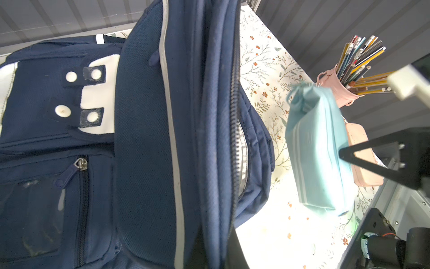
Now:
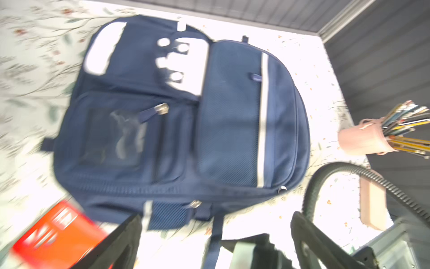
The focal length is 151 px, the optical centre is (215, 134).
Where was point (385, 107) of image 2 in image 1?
[337, 51]
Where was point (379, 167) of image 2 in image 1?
[353, 115]
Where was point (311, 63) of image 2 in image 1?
[247, 37]
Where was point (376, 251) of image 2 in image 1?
[382, 208]
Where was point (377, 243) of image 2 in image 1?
[380, 198]
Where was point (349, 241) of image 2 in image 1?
[351, 214]
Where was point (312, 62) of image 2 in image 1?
[248, 35]
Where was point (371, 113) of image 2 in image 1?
[327, 63]
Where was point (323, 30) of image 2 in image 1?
out of view
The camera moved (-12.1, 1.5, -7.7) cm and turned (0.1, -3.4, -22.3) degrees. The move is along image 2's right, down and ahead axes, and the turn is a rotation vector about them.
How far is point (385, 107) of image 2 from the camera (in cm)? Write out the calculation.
In image 1: (337, 51)
Lens distortion: small, but non-square pixels can throw off triangulation
Depth ≈ 53.3 cm
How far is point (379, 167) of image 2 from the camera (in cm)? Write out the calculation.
In image 1: (353, 115)
Lens distortion: small
With the camera's turn undone = (353, 115) rotated by (-0.1, 3.4, 22.3) degrees = (367, 173)
Disparity in x = 367 - 379 = -12 px
Pixels from centre = 367 - 215 = 152 px
Depth = (focal length × move right - pixels from centre × move ahead) / disparity = (151 × (-12.1) - 152 × (-7.7)) / (-12) = (-1827.1 - (-1170.4)) / (-12) = -656.7 / (-12) = 54.7 cm
